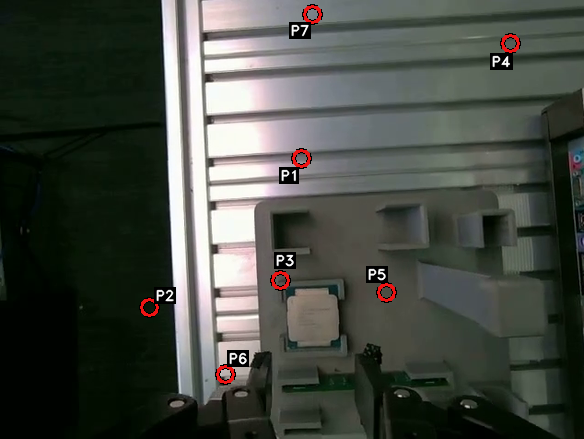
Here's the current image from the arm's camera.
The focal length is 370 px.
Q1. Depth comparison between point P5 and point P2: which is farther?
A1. Point P2.

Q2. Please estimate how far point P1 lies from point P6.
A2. 209 mm.

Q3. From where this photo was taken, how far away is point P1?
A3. 336 mm.

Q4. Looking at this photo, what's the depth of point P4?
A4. 334 mm.

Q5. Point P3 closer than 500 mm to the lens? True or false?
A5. True.

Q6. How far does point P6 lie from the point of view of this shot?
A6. 328 mm.

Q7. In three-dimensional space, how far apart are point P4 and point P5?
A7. 255 mm.

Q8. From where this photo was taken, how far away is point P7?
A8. 341 mm.

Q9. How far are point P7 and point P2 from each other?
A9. 1062 mm.

